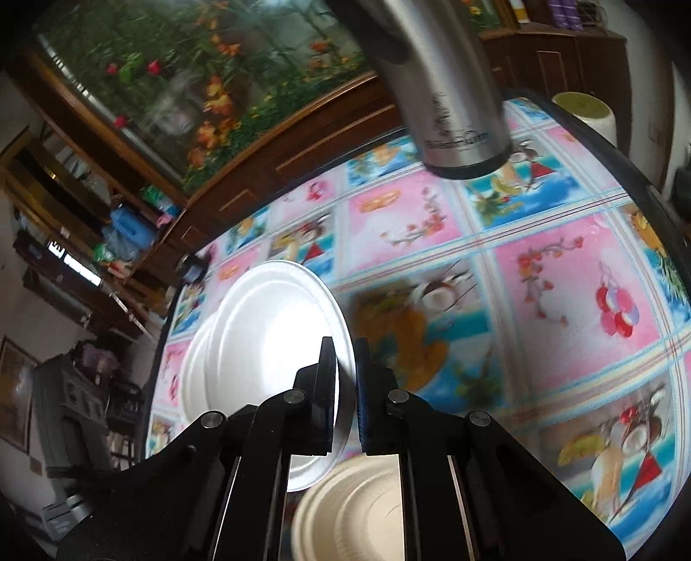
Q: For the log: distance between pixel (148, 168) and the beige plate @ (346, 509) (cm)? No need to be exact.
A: 155 cm
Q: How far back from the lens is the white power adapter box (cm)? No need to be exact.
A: No white power adapter box in this image
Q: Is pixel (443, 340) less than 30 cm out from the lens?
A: Yes
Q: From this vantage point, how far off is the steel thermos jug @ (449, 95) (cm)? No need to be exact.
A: 18 cm
